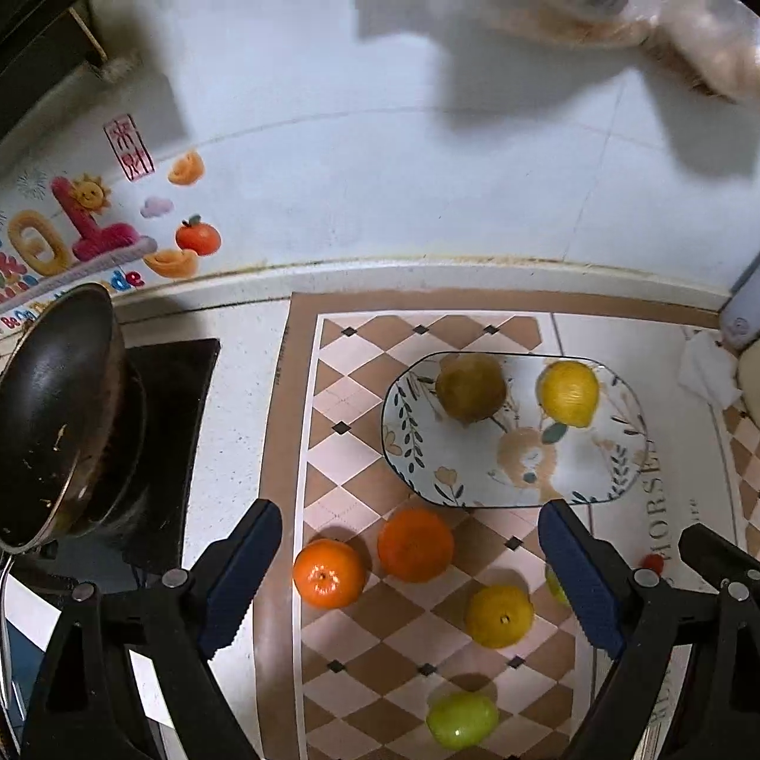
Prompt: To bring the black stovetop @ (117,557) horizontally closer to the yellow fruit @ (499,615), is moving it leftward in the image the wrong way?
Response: yes

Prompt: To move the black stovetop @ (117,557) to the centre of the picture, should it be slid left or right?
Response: right

